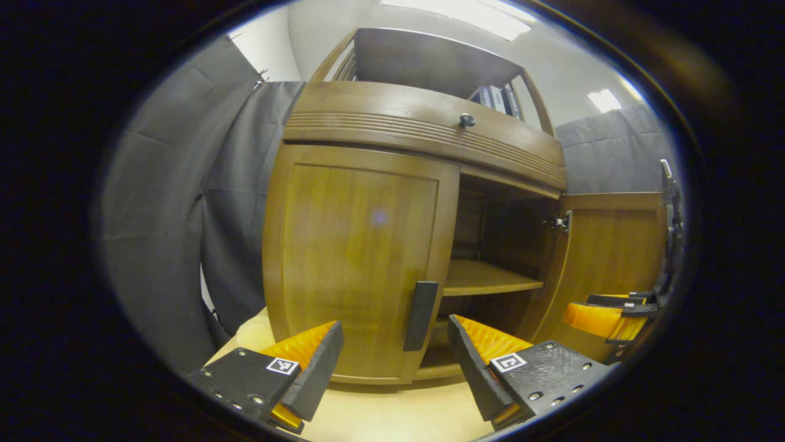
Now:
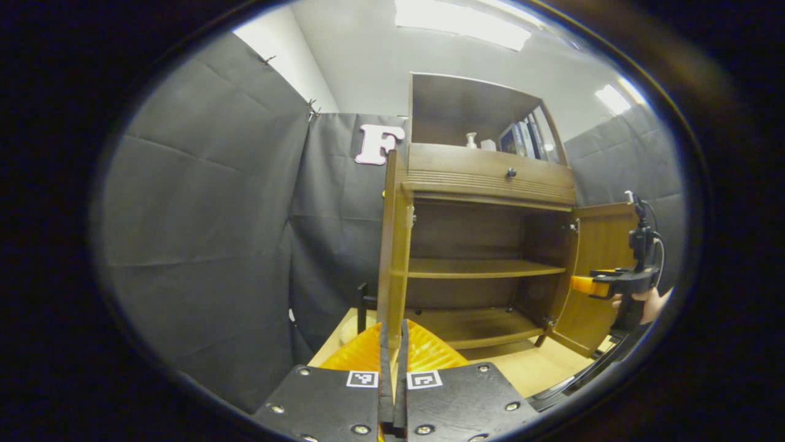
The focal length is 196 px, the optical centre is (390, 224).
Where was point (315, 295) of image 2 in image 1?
[229, 279]
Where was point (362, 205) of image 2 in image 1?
hidden
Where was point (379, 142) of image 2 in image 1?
hidden
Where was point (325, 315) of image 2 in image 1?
[240, 307]
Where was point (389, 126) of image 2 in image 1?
hidden
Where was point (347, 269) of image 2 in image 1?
[256, 253]
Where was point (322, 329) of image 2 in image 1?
[240, 316]
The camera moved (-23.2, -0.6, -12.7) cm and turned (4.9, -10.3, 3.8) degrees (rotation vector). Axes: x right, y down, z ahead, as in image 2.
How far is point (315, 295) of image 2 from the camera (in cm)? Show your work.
Match in image 1: (229, 279)
Lens distortion: too large to triangulate
Depth ≈ 87.4 cm
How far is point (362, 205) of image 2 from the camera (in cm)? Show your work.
Match in image 1: hidden, so can't triangulate
Depth ≈ 93.8 cm
